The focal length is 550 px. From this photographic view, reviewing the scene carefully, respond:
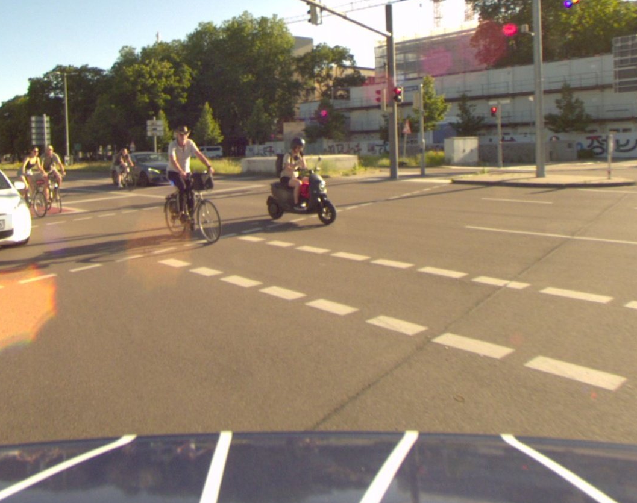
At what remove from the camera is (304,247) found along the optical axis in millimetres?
8853

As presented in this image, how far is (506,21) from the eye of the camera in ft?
201

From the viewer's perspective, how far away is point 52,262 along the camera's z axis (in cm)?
808

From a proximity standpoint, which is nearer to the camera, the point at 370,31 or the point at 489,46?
the point at 370,31

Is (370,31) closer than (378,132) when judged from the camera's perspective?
Yes

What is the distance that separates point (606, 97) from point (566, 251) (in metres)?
47.7

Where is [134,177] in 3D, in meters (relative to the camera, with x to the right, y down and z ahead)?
(-6.88, -2.67, 19.19)

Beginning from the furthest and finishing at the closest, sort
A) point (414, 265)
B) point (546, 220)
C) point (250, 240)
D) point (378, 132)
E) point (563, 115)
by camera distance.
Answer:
point (378, 132) → point (563, 115) → point (546, 220) → point (250, 240) → point (414, 265)

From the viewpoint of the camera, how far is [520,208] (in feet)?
42.0

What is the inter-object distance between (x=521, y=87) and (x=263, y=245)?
168ft

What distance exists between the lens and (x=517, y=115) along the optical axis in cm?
5459

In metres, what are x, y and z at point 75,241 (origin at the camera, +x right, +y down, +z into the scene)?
(-4.66, -0.16, 9.88)

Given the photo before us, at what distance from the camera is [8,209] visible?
27.3 ft

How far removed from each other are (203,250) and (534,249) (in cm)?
489

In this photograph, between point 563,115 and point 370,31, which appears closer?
point 370,31

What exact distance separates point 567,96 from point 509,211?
136ft

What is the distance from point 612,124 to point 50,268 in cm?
5167

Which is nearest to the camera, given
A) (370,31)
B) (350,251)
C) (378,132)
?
(350,251)

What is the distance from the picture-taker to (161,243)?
9427 millimetres

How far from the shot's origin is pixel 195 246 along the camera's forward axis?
30.1 ft

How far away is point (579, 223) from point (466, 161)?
24749 millimetres

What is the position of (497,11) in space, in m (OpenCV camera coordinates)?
(19.38, -26.84, 61.72)

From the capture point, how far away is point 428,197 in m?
14.8
